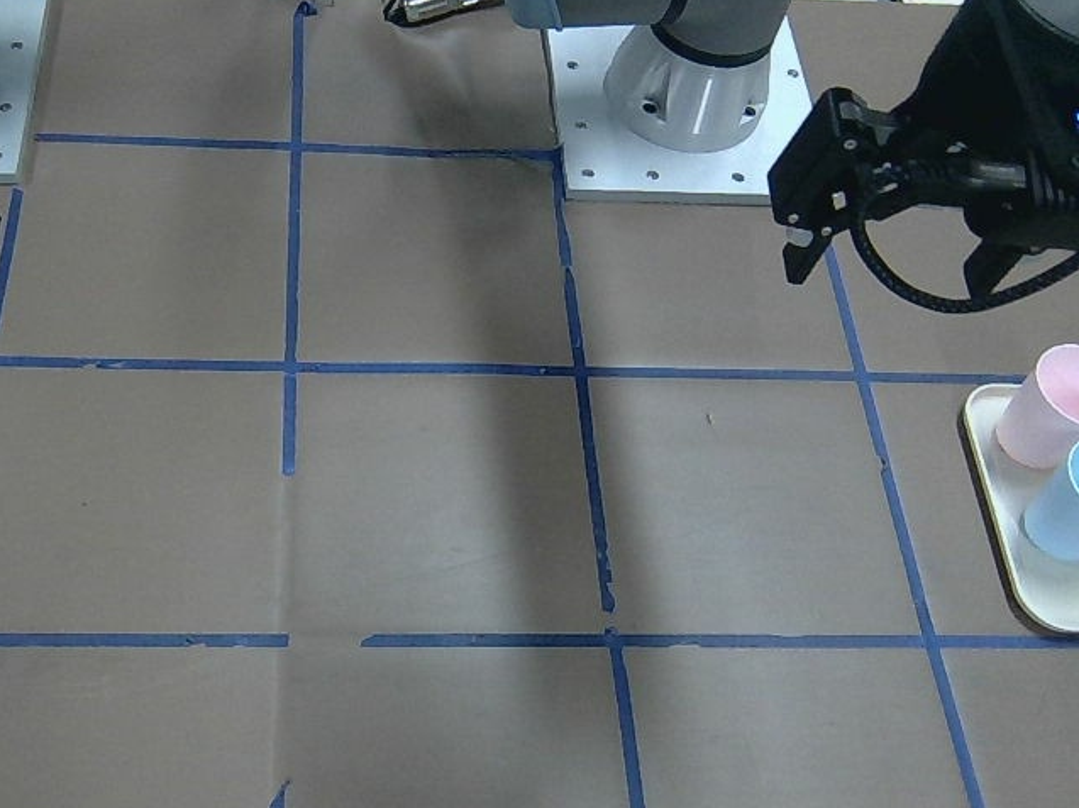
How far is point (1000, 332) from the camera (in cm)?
102.4
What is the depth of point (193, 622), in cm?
85.7
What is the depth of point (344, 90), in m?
1.136
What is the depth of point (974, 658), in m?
0.871
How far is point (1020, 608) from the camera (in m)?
0.891
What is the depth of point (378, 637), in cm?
86.0
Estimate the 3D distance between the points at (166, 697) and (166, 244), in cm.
41.0
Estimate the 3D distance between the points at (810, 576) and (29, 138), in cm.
77.3
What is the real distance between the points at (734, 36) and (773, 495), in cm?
39.3
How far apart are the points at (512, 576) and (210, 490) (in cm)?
23.9
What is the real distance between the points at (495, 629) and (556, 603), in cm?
5.1
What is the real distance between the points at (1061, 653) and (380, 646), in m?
0.504
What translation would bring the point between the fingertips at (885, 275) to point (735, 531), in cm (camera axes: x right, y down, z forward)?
2.8, 14.4, 33.5
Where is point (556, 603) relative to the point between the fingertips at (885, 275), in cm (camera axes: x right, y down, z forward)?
-11.6, 19.6, 30.0
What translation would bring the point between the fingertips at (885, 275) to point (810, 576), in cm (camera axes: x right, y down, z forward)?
8.1, 17.8, 32.2
